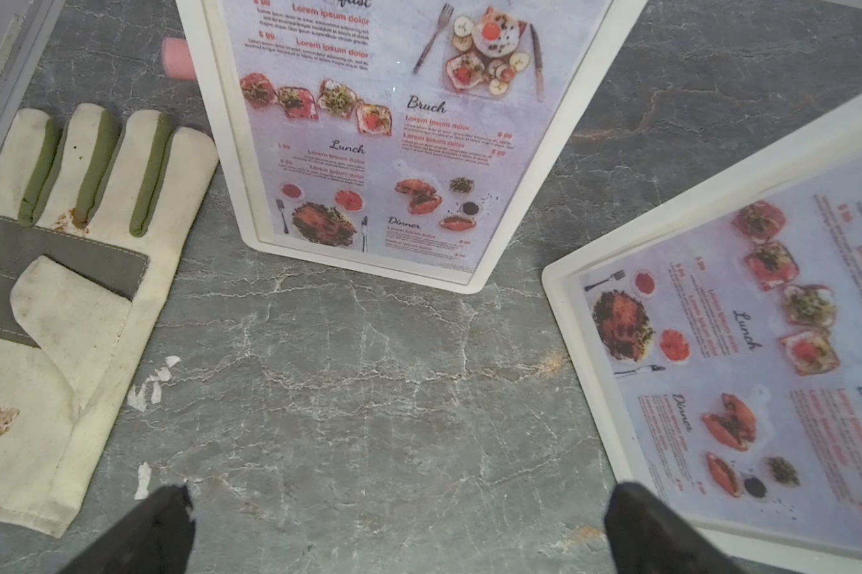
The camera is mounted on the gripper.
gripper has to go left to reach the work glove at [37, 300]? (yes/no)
Yes.
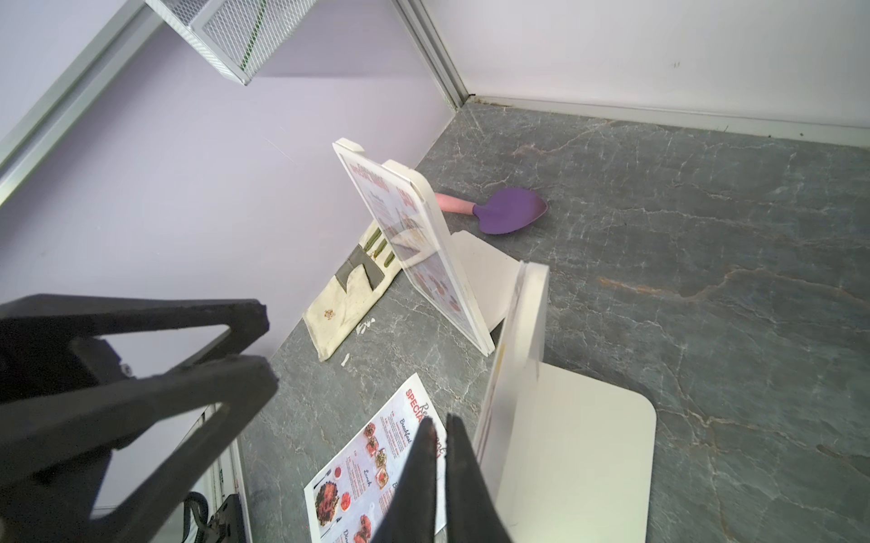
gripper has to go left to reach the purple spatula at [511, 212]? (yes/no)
No.
